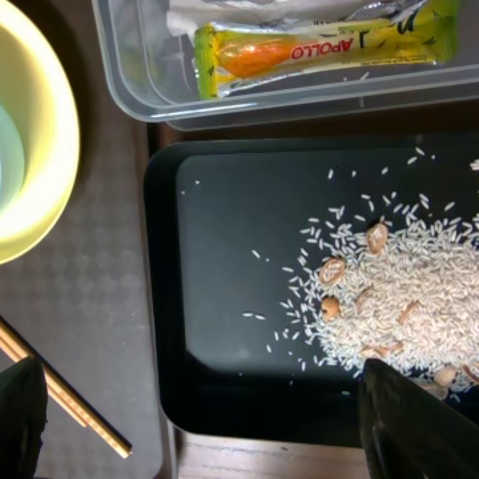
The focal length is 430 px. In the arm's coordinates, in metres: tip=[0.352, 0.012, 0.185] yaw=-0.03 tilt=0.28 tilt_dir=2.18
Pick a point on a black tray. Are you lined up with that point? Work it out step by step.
Black tray: pixel (234, 192)
Spot straight below the gripper: (249, 232)
Offset right in the image: about -0.011 m
Offset up in the image: about 0.026 m
Image right, in the arm's axes = (cos(yaw), sin(yaw)) = (cos(-0.03), sin(-0.03)) = (1.000, -0.030)
Image up, in the arm's axes = (-sin(yaw), cos(yaw)) = (0.030, 1.000)
Move = offset right * image right + offset up * image up = -0.011 * (1.000, -0.030) + 0.026 * (0.030, 1.000) = (-0.010, 0.026) m
New position = tip + move = (0.352, 0.012) + (-0.010, 0.026) = (0.342, 0.038) m
Distance to move = sqrt((-0.010)^2 + 0.026^2) = 0.028 m
Lined up (within 0.02 m)? 0.028 >= 0.02, so no
